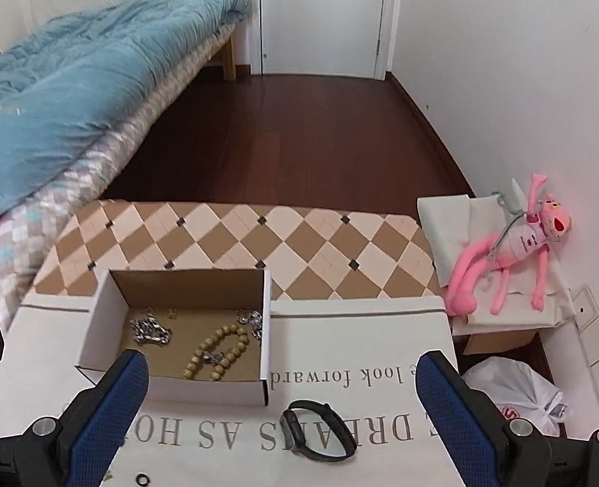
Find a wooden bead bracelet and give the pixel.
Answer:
[217, 353]

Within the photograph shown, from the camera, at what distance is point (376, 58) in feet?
7.074

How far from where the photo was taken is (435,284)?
1.430ft

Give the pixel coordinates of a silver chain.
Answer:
(150, 330)

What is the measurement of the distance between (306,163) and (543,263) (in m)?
1.004

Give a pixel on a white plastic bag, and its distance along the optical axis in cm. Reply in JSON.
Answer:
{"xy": [517, 389], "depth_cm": 61.7}

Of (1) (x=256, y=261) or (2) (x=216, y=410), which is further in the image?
(1) (x=256, y=261)

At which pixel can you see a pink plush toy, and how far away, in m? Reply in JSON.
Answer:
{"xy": [509, 252], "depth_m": 0.766}

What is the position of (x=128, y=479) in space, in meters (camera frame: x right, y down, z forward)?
(-0.162, 0.227, 0.247)

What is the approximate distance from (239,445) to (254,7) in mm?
2368

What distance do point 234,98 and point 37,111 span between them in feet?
5.174

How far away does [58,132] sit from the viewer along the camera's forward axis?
505mm

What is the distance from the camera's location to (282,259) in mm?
456

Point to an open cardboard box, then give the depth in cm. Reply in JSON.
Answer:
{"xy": [99, 325], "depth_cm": 30.8}

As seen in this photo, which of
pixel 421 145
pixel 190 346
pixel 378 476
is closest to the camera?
pixel 378 476

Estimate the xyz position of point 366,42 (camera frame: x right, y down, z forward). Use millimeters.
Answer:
(476, -1384, 2074)

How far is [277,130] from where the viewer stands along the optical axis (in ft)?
5.371

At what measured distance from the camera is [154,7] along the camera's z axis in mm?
1410

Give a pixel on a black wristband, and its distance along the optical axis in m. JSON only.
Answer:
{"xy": [319, 438], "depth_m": 0.297}

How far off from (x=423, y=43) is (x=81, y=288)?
190.5cm

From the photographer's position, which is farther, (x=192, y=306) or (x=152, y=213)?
(x=152, y=213)

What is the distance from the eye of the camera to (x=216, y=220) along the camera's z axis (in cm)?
50.2

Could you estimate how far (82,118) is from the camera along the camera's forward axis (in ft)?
1.801
